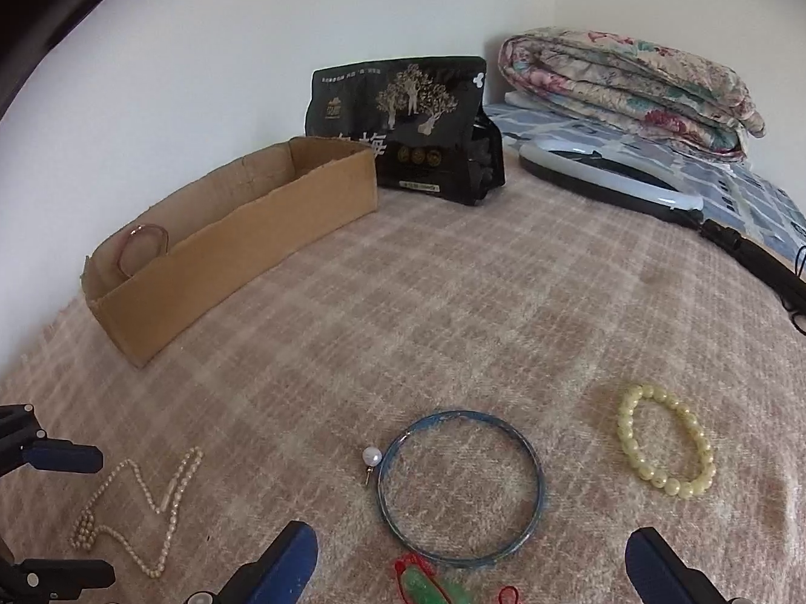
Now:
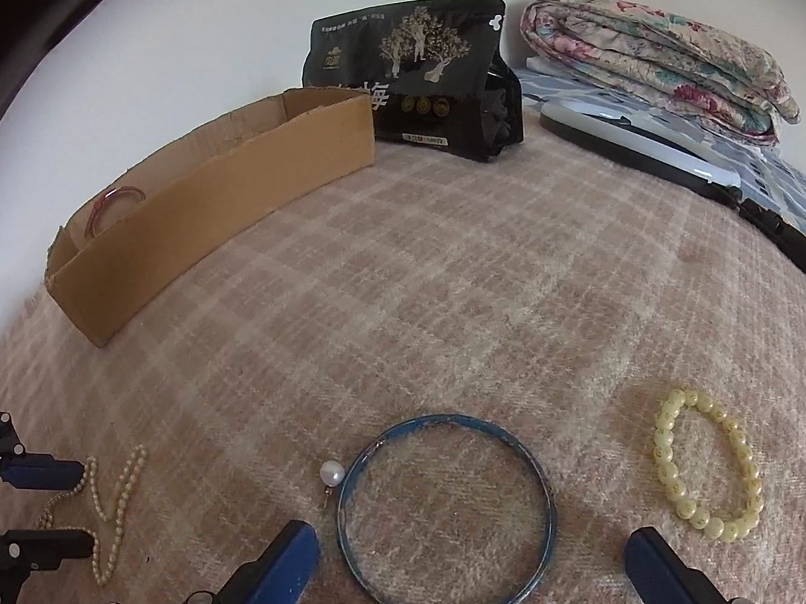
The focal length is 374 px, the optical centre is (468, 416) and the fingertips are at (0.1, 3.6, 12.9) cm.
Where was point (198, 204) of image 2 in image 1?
[225, 248]
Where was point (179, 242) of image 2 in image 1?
[210, 280]
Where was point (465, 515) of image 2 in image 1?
[476, 482]
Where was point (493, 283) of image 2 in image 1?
[486, 312]
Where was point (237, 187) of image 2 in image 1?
[262, 232]
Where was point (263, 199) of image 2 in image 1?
[283, 243]
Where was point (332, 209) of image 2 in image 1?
[346, 252]
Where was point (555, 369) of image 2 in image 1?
[538, 375]
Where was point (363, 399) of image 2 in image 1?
[391, 402]
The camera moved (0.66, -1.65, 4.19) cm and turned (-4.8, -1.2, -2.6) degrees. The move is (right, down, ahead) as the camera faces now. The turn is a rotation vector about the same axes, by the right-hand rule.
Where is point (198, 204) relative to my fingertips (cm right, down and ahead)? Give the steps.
Same point in image 1: (225, 248)
Lens distortion: too large to triangulate
Depth by eye ≈ 15.1 cm
Right of the camera ≈ -16.1 cm
Down from the camera ≈ -12.6 cm
Offset = (right, down, depth) − fingertips = (-16.1, -12.6, 15.1) − (0.1, 3.6, 12.9) = (-16.2, -16.2, 2.2) cm
Between the fingers? no
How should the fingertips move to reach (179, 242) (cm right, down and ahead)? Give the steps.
Same point in image 1: (210, 280)
Lens distortion: too large to triangulate
Depth by eye ≈ 15.7 cm
Right of the camera ≈ -17.6 cm
Down from the camera ≈ -10.6 cm
Offset = (right, down, depth) − fingertips = (-17.6, -10.6, 15.7) − (0.1, 3.6, 12.9) = (-17.7, -14.2, 2.8) cm
Between the fingers? no
